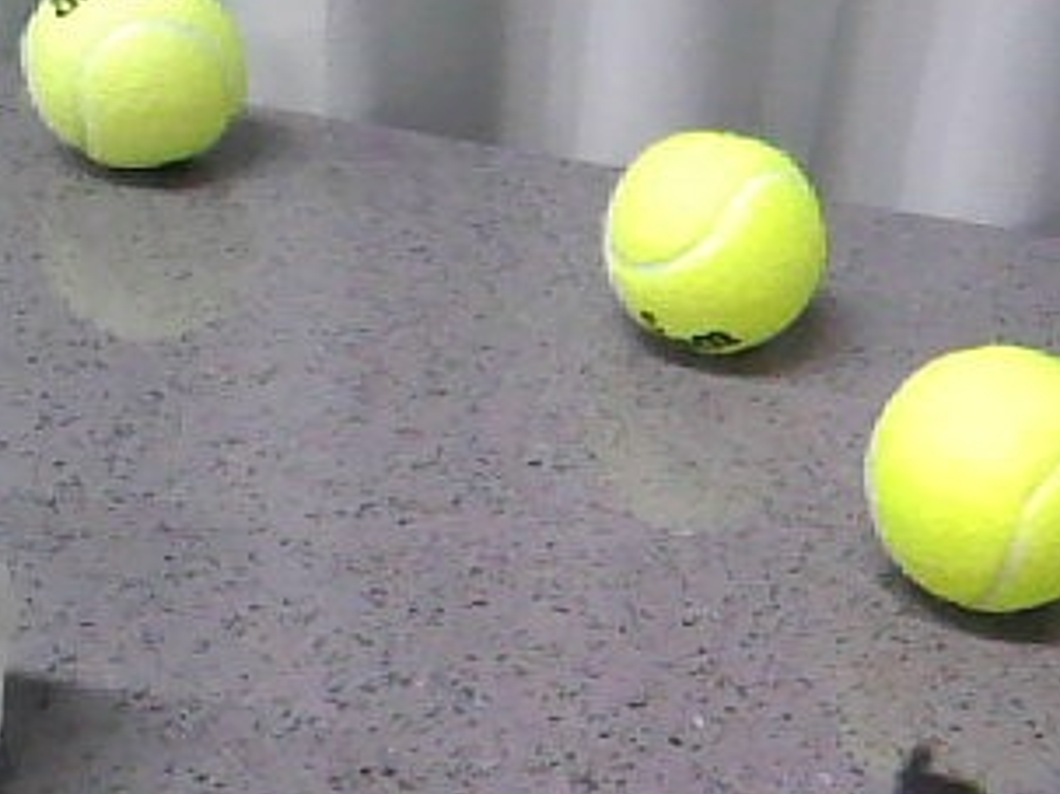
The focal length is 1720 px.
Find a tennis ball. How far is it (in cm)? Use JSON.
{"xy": [1002, 470], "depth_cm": 40.2}
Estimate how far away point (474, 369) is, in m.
0.51
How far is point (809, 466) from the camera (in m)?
0.49
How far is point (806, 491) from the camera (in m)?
0.47
